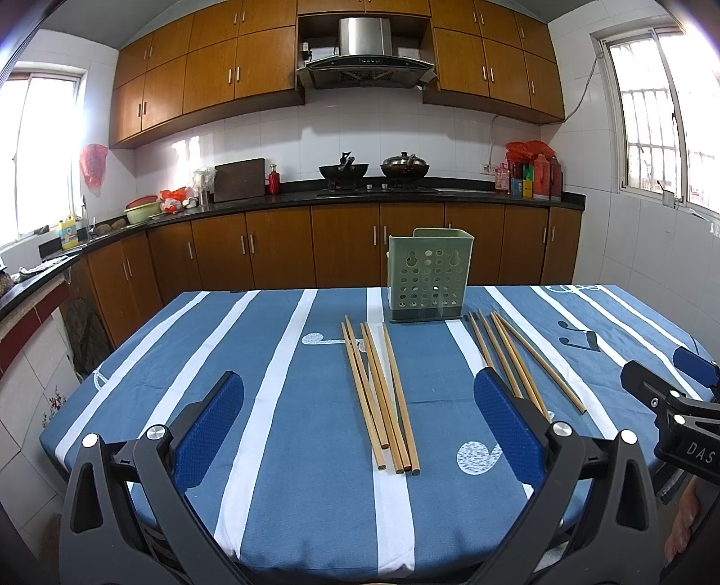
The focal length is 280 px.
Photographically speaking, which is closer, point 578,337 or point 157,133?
point 578,337

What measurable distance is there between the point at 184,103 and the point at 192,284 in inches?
49.89

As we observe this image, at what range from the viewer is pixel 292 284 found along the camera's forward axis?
1.612m

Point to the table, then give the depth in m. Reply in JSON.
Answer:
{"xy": [253, 360], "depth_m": 0.360}

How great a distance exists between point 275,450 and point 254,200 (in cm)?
165.2

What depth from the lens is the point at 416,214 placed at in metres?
1.495

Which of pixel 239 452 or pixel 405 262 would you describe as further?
pixel 405 262

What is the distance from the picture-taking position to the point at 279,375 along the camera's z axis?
0.331 m

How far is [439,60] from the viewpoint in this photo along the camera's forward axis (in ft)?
4.217

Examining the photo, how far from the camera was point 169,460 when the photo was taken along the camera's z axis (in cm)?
5.5

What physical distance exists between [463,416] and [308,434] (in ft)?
0.527

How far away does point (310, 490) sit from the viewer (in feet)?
0.611

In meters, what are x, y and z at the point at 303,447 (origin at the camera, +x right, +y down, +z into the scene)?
(-0.052, 0.146, 0.230)

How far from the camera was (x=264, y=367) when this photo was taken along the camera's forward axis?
344 mm

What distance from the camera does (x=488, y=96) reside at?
1383 millimetres

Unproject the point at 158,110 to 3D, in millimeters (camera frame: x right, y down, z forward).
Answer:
(-1429, -1298, 1256)

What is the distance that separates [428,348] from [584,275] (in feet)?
6.561

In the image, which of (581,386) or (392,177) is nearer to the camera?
(581,386)

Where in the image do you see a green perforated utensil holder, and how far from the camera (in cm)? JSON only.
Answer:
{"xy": [425, 281], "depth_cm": 42.6}
